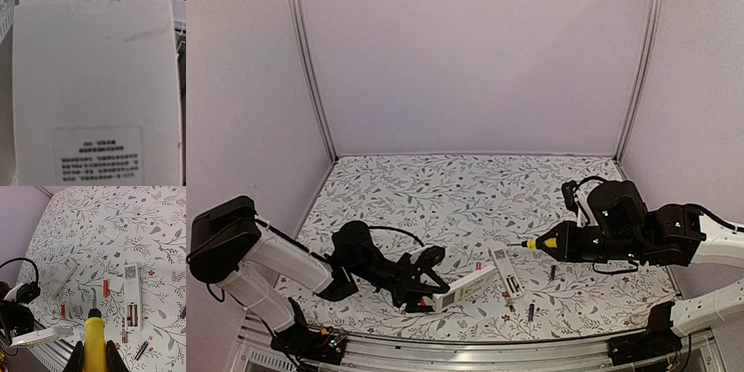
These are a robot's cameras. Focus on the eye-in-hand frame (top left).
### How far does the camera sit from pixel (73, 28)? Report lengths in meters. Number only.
0.080

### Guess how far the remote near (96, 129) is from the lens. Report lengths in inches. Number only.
3.1

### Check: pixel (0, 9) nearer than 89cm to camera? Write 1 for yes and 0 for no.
1

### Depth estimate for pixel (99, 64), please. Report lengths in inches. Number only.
3.1

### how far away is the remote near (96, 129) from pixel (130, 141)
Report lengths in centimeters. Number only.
1.1

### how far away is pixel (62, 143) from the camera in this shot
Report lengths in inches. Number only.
3.2

